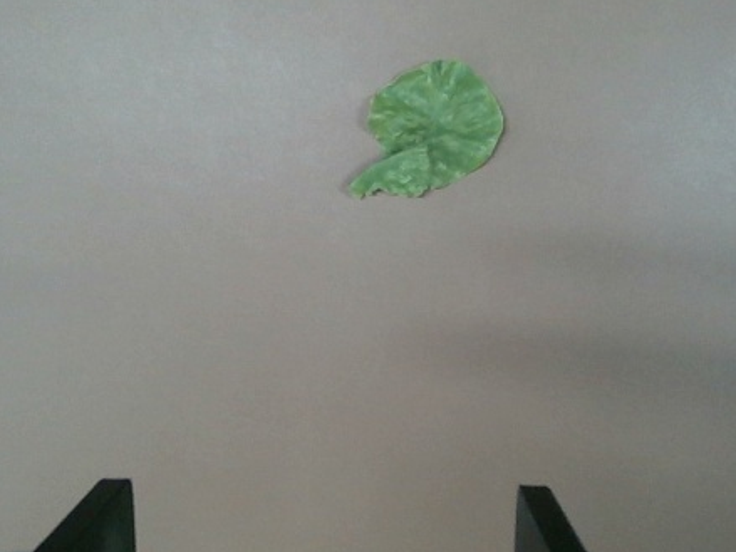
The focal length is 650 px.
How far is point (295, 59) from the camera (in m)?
0.575
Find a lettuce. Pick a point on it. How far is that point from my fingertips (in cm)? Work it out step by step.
Where the fingertips would meet: at (326, 516), depth ≈ 16.4 cm
Lettuce: at (436, 130), depth ≈ 57.2 cm
Ahead = object depth - fingertip depth = 57.2 - 16.4 = 40.8 cm
Right of the fingertips ≈ 7.1 cm
Down from the fingertips ≈ -18.6 cm
Distance = sqrt(ahead^2 + right^2 + down^2) = sqrt(40.8^2 + 7.1^2 + (-18.6)^2) = 45.4 cm
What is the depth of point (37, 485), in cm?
66.2
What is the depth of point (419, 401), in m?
0.621
